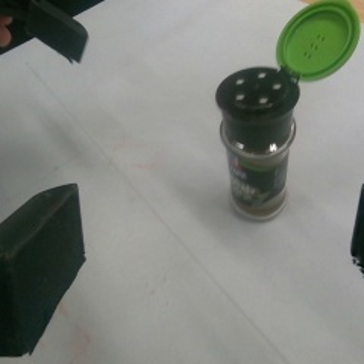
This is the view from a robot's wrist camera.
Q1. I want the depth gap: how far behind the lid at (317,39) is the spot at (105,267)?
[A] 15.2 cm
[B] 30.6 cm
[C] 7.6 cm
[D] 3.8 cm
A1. C

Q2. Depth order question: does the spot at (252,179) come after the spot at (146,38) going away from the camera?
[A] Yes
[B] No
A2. B

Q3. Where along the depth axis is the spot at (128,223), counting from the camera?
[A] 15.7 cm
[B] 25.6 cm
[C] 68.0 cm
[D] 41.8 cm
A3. B

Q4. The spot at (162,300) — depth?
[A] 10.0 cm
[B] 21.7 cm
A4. B

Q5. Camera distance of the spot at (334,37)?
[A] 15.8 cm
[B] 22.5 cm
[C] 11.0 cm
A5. A

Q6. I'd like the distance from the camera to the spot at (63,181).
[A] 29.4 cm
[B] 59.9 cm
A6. A

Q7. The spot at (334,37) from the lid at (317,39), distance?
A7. 0.8 cm

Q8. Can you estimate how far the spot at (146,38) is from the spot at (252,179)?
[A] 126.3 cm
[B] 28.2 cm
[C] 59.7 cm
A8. B

